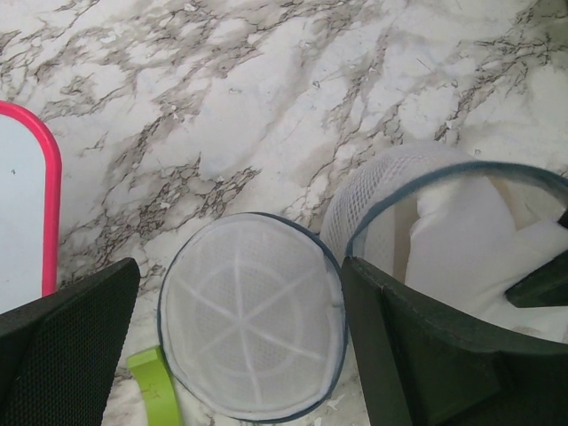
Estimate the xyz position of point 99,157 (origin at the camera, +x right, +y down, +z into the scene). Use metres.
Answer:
(-0.170, -0.051, 0.344)

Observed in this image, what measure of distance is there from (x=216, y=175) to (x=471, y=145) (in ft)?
0.799

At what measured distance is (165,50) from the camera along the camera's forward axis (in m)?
0.371

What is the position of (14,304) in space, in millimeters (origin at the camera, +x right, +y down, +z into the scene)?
(-146, 50, 197)

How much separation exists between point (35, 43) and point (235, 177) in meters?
0.241

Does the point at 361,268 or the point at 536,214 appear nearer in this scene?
the point at 361,268

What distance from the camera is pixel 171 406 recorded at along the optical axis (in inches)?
11.73

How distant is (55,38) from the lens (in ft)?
1.196

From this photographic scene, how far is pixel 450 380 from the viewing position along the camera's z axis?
0.233 feet

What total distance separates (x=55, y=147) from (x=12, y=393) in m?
0.134

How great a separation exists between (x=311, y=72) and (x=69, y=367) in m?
0.346

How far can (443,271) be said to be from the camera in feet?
0.649

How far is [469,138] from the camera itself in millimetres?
378

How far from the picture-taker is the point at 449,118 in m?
0.381

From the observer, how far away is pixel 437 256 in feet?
0.660

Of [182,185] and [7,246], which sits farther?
[182,185]

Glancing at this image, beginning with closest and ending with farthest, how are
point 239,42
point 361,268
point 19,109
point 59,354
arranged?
point 59,354 < point 361,268 < point 19,109 < point 239,42
